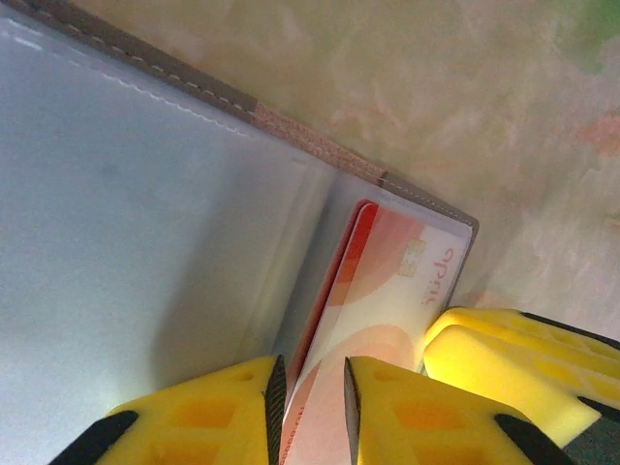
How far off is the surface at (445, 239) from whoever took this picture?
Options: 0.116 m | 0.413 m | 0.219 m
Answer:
0.116 m
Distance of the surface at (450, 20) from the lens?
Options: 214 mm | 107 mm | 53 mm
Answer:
107 mm
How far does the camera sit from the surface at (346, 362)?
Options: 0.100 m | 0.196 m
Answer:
0.100 m
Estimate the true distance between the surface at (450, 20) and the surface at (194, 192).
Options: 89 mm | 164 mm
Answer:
89 mm
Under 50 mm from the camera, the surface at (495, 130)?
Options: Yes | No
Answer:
No
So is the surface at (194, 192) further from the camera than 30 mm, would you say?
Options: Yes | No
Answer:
Yes
